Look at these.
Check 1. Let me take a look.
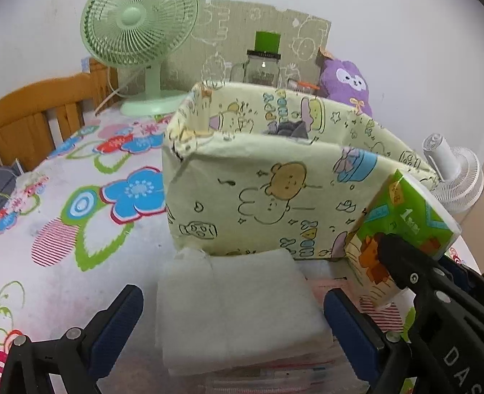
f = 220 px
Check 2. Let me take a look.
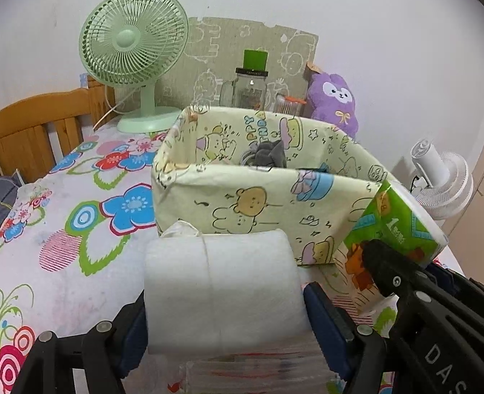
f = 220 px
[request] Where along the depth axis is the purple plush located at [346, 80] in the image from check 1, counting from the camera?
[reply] 454 millimetres
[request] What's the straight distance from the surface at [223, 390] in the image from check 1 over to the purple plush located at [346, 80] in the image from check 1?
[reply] 603 millimetres
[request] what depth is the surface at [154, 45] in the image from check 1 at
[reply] 298 millimetres
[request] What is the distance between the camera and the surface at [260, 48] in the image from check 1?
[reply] 388 millimetres
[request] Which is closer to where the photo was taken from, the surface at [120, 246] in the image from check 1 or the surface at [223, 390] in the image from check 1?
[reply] the surface at [223, 390] in the image from check 1
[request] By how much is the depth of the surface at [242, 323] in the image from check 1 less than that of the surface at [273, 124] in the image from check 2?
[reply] 172 millimetres
